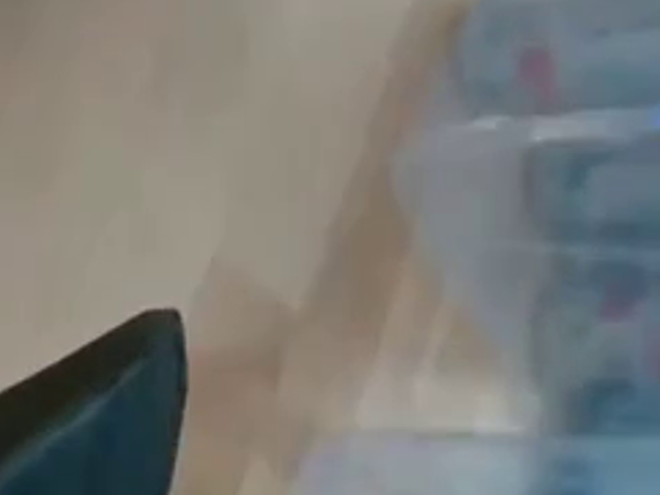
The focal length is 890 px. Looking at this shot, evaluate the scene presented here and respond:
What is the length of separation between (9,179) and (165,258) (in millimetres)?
50

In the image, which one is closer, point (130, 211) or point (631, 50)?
point (130, 211)

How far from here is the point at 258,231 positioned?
0.884 ft

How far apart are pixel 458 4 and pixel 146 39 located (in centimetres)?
17.7

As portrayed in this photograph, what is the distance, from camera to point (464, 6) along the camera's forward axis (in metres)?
0.371

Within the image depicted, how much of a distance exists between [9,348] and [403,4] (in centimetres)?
20.2

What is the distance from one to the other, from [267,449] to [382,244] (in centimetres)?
8.9

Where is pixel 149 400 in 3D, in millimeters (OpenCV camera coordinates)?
(-18, 16, 93)

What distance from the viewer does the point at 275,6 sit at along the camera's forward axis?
0.898 ft

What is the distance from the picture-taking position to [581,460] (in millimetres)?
267

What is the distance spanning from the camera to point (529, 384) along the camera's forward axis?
421 millimetres

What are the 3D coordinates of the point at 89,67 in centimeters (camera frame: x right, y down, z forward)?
(-5.8, -4.4, 21.8)

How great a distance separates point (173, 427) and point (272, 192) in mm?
176

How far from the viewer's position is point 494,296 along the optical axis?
1.263 feet

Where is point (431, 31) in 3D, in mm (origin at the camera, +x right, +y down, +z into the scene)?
(41, -87, 350)

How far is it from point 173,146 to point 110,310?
47 mm

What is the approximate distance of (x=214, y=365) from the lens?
0.255m

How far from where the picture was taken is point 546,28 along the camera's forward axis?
335mm

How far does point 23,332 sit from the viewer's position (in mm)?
206
